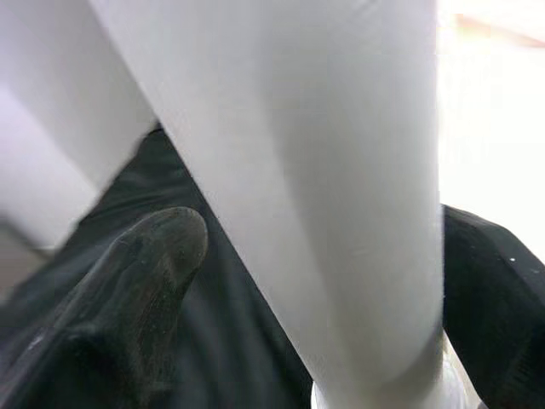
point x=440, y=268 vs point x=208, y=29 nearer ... Point x=208, y=29.
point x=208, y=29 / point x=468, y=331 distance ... 7cm.
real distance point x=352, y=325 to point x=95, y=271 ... 5cm.
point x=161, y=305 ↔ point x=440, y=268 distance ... 6cm.
